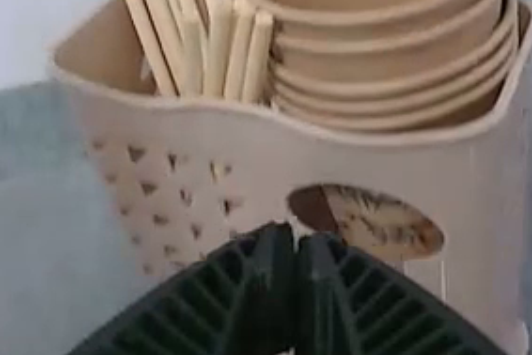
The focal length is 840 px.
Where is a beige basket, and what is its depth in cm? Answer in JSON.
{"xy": [198, 169], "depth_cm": 26.7}
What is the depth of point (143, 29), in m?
0.282
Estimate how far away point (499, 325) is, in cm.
29.1
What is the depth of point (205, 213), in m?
0.281
